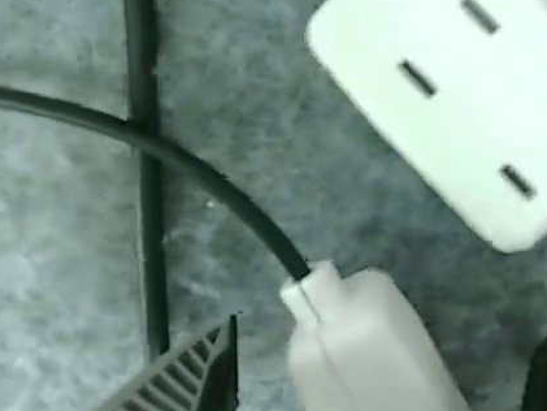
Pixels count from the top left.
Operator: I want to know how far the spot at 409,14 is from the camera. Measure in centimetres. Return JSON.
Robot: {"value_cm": 8.7}
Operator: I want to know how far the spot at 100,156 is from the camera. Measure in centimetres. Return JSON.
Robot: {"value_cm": 11.6}
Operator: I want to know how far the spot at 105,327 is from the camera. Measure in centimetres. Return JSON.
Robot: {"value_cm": 12.4}
